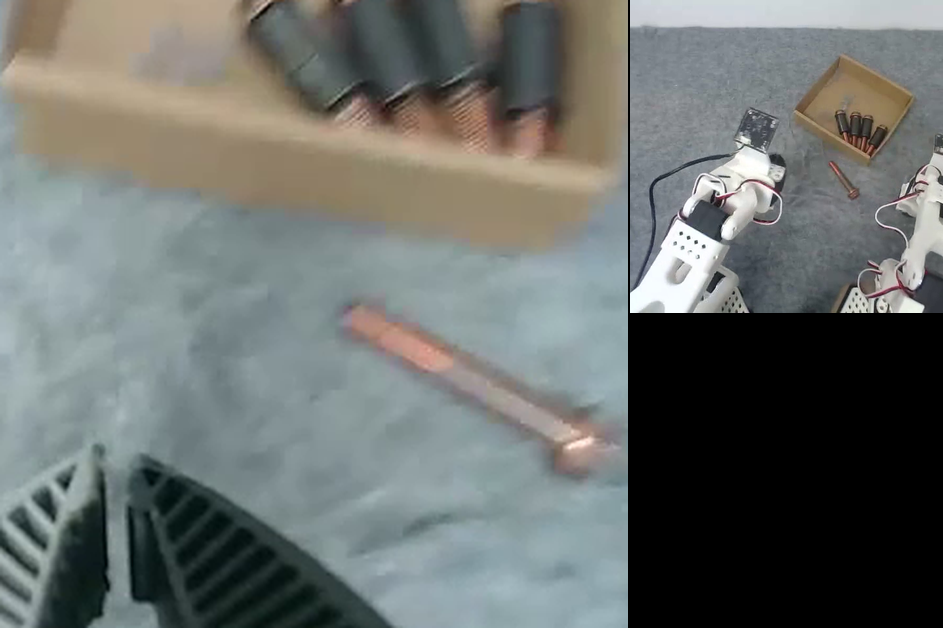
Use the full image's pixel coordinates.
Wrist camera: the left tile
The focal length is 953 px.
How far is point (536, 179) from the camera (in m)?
0.215
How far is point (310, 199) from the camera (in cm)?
23.8
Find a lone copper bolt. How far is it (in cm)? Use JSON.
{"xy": [475, 391], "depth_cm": 22.8}
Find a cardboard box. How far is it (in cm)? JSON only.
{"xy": [178, 152], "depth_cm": 22.9}
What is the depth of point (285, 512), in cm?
21.9
